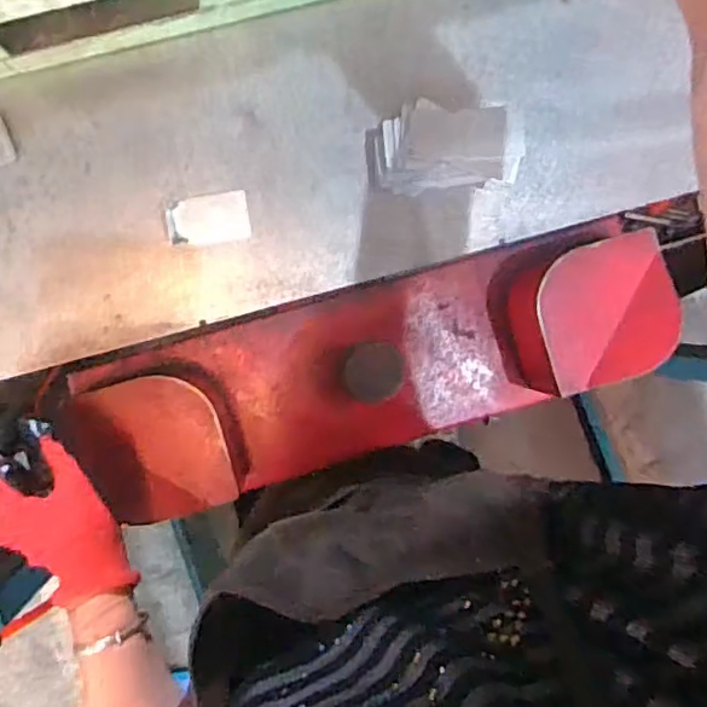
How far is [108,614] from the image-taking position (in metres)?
0.453

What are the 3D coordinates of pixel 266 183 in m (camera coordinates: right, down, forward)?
(-0.068, -0.134, 0.527)

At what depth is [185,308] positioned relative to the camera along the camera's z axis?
1.734ft

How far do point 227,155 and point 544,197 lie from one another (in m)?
0.260

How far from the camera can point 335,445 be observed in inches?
25.72

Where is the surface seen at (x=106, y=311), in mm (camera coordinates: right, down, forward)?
(-193, -33, 525)

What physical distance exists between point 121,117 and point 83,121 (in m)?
0.029

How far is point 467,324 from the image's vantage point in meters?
0.659

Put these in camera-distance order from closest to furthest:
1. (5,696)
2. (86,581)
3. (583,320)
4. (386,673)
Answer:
(386,673), (86,581), (583,320), (5,696)

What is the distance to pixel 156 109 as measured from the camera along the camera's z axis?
0.517 metres

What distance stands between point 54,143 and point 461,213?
323 millimetres

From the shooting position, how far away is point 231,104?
0.518 m

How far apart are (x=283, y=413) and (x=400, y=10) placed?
0.365 metres

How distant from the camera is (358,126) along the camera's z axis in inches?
21.02

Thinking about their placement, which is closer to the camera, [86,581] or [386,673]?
[386,673]

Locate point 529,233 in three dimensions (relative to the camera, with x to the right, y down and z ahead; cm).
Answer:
(14.5, -9.9, 55.8)

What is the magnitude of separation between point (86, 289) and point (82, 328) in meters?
0.030

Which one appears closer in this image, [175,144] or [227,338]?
[175,144]

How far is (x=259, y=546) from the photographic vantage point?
0.362 meters

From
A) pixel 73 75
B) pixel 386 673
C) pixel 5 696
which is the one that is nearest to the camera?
pixel 386 673

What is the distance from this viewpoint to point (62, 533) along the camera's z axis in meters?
0.456

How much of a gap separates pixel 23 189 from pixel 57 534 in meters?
0.260
